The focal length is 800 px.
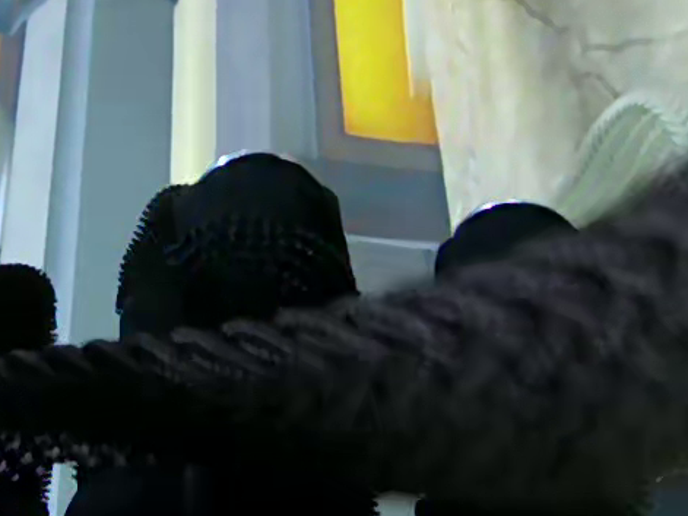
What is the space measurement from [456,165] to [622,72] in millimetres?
189

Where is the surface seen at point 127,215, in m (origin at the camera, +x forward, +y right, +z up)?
(0.472, -0.129, 0.025)

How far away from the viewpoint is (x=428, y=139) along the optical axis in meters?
0.57

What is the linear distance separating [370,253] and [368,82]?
0.413 ft

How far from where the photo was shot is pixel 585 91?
391mm

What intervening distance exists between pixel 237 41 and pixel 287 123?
0.224 ft

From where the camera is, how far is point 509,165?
0.47 m

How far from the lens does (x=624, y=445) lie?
0.10 metres

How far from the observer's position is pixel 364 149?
0.55 m

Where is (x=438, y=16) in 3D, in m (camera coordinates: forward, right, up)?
(0.566, 0.061, 0.163)

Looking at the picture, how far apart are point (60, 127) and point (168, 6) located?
123mm

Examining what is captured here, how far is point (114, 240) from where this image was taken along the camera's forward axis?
1.520 feet

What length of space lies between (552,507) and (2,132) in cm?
44.2

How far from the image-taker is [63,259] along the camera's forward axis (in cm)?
44.8

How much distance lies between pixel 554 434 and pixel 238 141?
43.9cm

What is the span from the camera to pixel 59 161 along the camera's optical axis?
467 mm

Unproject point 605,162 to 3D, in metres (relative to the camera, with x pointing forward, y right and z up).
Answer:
(0.324, 0.090, 0.036)

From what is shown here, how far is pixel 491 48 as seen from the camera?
19.24 inches
